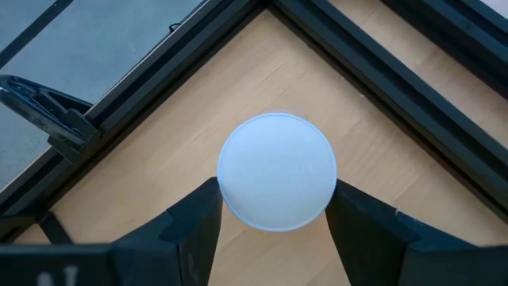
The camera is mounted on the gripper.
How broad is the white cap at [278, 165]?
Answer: ~0.043 m
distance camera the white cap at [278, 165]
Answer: ~0.094 m
